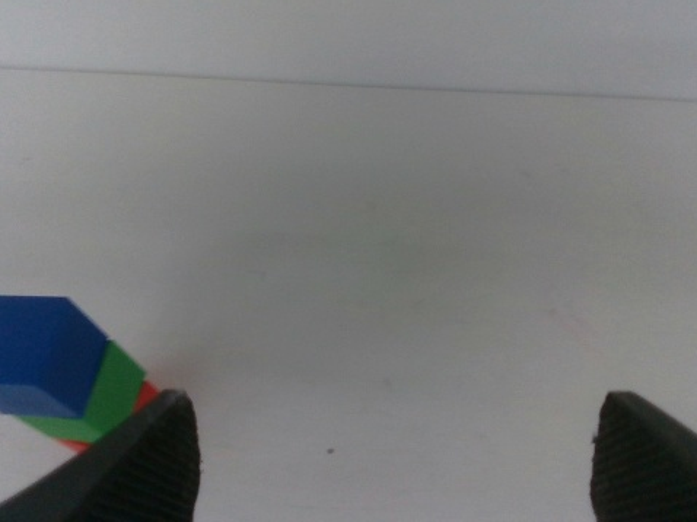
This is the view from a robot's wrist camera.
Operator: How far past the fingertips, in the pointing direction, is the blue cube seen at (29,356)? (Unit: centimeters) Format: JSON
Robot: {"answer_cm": 19.8}
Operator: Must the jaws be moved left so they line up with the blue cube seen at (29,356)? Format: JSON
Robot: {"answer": true}
